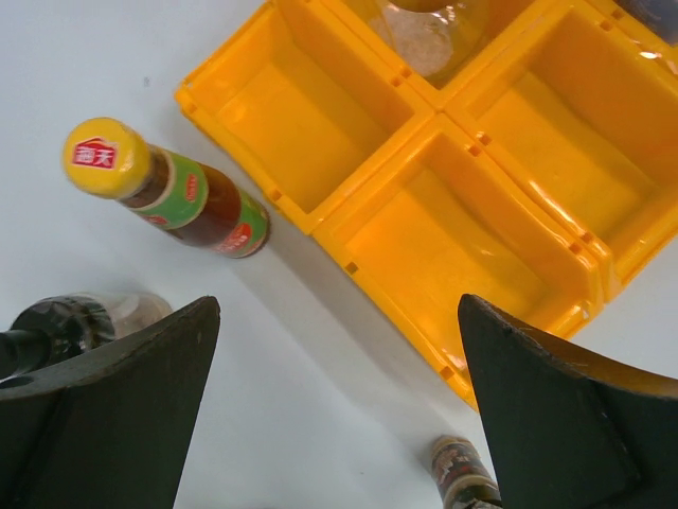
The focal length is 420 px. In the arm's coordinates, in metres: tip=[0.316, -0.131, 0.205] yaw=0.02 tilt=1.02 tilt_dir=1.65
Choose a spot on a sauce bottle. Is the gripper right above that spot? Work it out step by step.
Sauce bottle: at (173, 191)
Spot straight below the gripper: (364, 311)
Error right in the picture ≈ -0.085 m
Error up in the picture ≈ 0.058 m
Picture right, in the arm's axes = (cos(yaw), sin(yaw)) = (cos(0.02), sin(0.02)) = (1.000, 0.020)
Picture up, in the arm's axes = (-sin(yaw), cos(yaw)) = (-0.020, 1.000)
Move = error right · picture right + error up · picture up = -0.085 · (1.000, 0.020) + 0.058 · (-0.020, 1.000) = (-0.086, 0.056) m
Goal = tip + move = (0.316, -0.131) + (-0.086, 0.056) = (0.230, -0.075) m
Length of the move = √((-0.086)² + 0.056²) = 0.103 m
Lined up (within 0.02 m)? 0.103 ≥ 0.02, so no
